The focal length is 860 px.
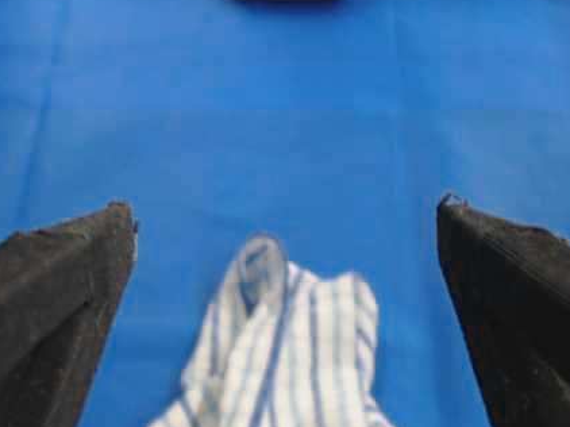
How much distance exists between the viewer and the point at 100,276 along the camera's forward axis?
0.146 metres

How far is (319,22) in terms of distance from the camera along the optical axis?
0.690 meters

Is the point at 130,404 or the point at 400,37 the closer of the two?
the point at 130,404

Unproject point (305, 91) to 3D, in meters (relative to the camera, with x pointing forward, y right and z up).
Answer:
(0.656, 0.016, 0.094)

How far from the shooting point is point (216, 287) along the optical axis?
0.556m

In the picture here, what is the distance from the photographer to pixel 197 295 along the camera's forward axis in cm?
55.3

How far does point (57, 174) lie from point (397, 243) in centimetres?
24.4

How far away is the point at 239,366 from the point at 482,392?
38.2 centimetres

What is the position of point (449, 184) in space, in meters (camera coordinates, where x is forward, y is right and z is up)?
(0.607, 0.116, 0.021)

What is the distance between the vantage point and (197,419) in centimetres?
50.1

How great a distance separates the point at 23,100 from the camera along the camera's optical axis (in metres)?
0.650

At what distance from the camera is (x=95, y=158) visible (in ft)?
2.029

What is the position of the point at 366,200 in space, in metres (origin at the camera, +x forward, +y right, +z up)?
(0.599, 0.057, 0.009)

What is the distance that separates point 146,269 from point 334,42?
246mm

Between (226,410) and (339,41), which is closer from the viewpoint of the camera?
(226,410)

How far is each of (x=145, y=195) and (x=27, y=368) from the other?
1.537ft

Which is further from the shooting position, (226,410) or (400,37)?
(400,37)

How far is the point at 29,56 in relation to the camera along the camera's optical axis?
674mm

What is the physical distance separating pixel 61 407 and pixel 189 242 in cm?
44.6

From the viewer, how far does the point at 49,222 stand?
1.920 feet
